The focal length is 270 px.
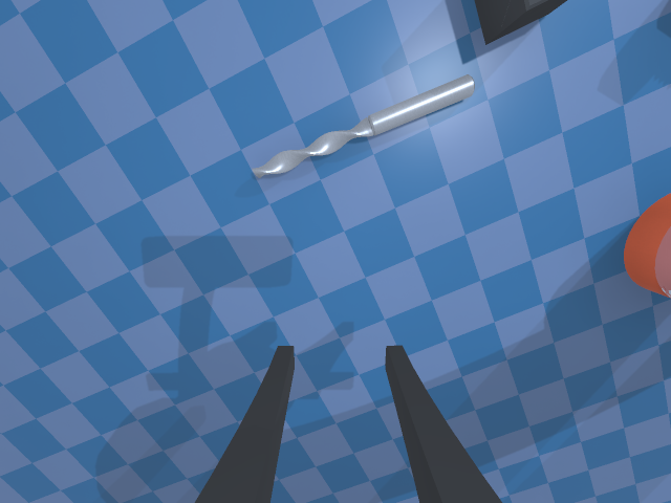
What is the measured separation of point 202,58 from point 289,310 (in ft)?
0.421

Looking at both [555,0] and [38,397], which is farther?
[38,397]

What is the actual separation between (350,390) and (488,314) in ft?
0.309

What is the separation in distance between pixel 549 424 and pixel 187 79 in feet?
0.950

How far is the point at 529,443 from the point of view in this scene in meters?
0.185

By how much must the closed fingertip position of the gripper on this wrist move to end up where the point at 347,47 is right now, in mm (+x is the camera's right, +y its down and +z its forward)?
(3, -133, 7)

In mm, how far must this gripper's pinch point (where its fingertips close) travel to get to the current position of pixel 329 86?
119

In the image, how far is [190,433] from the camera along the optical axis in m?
0.179

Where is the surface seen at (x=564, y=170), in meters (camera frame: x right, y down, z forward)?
(0.114, -0.040, 0.135)

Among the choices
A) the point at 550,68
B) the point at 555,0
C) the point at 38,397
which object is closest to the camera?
the point at 555,0

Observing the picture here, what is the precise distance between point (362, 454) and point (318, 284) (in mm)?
128

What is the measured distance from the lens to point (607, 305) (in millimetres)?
156

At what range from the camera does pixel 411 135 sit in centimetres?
13.0

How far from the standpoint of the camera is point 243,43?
11.9cm

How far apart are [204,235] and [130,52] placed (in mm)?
85

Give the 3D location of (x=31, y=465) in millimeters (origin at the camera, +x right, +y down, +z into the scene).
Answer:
(-206, 146, 186)

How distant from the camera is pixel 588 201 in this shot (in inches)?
5.51

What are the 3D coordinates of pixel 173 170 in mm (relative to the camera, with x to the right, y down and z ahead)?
(-79, -40, 133)

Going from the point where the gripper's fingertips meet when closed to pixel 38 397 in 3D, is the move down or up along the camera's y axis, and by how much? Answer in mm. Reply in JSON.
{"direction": "down", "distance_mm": 48}

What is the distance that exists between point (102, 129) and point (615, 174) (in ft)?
0.821

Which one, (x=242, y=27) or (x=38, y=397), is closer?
(x=242, y=27)

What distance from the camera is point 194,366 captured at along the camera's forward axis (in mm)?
165

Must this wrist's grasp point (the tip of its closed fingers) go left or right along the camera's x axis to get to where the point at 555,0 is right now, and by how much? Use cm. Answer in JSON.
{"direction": "right", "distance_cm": 7.7}

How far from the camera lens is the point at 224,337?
16.0 cm

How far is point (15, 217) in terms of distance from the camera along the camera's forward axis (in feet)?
0.456

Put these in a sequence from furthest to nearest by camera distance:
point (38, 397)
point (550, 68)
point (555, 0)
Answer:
point (38, 397), point (550, 68), point (555, 0)

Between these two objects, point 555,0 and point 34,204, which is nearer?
point 555,0
